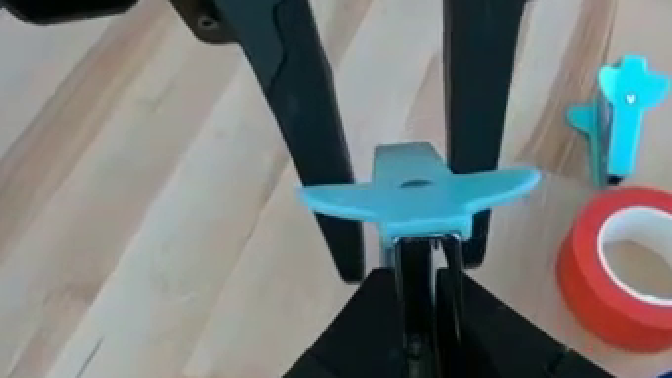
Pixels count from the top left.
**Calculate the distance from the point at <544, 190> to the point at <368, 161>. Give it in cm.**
8.1

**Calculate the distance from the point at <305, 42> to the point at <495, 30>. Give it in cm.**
3.4

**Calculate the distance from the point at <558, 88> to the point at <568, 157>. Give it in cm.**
4.4

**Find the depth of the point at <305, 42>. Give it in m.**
0.115

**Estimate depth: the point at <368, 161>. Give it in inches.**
11.7

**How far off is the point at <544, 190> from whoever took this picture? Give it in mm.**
286

